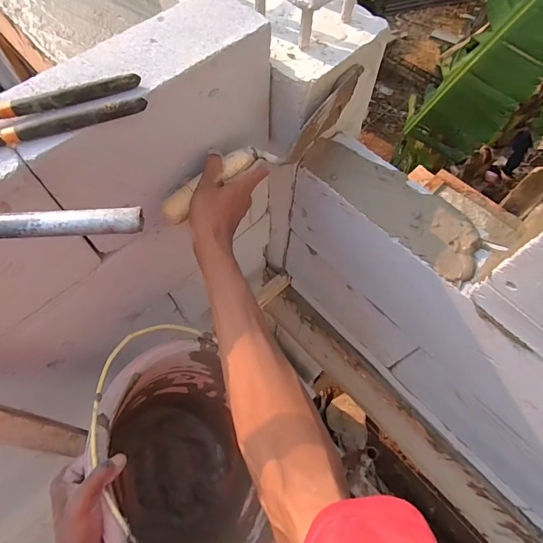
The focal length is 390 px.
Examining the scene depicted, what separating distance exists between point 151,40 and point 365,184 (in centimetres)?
32.8

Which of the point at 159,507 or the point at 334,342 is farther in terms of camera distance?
the point at 334,342

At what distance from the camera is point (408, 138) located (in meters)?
1.972

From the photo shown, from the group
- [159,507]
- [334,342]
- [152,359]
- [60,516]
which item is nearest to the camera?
[60,516]

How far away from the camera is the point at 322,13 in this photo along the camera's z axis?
50.7 cm

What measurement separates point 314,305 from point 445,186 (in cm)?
54.0

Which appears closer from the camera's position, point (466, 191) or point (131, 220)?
point (131, 220)

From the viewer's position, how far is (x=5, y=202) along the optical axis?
32.5 cm

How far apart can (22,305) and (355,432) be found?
104.52 inches

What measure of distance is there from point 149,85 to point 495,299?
432 mm

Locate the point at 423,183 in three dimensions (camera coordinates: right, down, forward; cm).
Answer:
(44.8, -26.7, 116.3)

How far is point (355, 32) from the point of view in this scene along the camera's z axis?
0.490 m

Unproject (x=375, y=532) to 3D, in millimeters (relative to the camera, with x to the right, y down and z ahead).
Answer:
(72, 180, 306)

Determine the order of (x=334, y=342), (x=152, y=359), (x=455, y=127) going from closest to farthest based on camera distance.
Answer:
1. (x=152, y=359)
2. (x=334, y=342)
3. (x=455, y=127)

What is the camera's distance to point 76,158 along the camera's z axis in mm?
361

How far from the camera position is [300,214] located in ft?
2.249

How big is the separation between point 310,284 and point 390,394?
0.957 feet

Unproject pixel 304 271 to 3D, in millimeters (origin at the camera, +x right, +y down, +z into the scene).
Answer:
(69, -6, 857)

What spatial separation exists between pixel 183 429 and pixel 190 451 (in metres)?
0.035

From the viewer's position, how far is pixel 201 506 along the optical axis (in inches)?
25.69

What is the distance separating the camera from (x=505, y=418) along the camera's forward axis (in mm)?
635

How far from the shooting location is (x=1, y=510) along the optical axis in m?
0.863

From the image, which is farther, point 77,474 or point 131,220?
point 77,474
